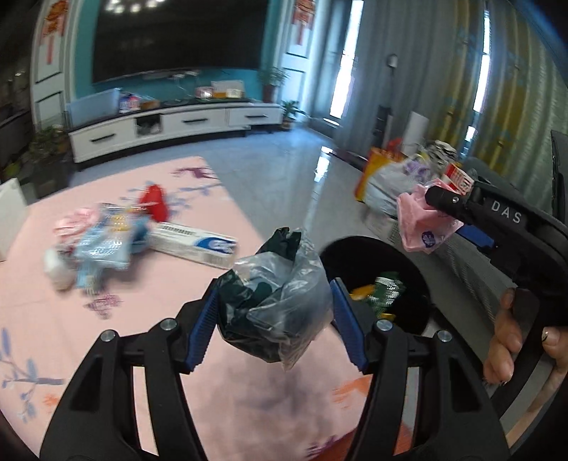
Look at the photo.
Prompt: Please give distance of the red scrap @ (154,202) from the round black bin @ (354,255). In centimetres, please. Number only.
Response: 38.7

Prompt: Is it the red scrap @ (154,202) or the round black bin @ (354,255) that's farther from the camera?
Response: round black bin

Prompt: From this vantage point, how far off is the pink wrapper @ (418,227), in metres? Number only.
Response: 0.162

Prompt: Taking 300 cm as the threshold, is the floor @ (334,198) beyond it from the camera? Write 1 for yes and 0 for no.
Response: 0

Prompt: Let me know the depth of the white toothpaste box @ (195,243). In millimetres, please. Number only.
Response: 304

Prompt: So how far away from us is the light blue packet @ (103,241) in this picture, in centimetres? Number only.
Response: 21.8

